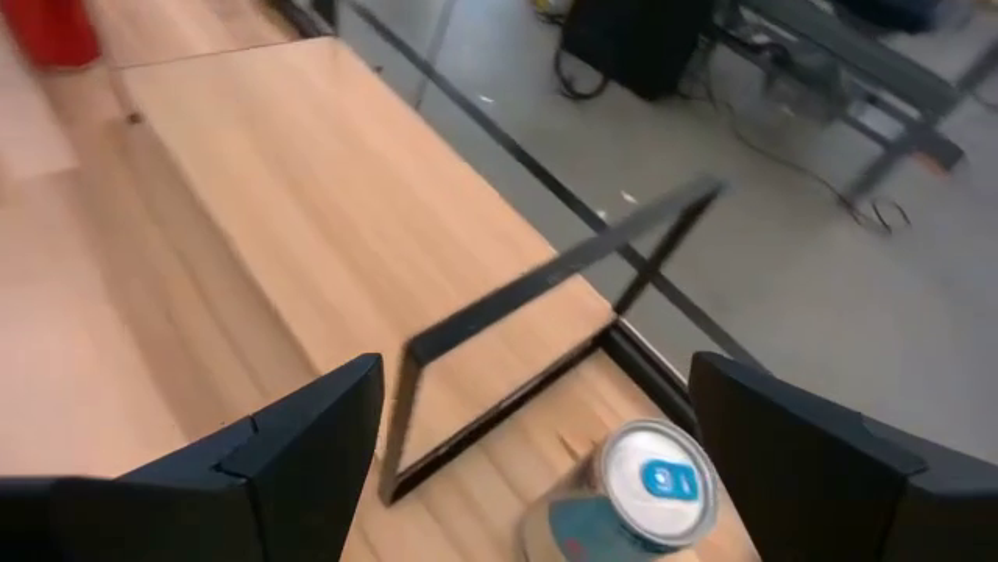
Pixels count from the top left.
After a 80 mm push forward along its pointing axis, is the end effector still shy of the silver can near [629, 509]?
nope
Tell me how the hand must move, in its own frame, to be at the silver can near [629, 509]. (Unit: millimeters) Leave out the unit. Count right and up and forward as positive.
(42, -97, 58)
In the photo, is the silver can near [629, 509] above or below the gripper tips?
below
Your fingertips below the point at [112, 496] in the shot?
nope
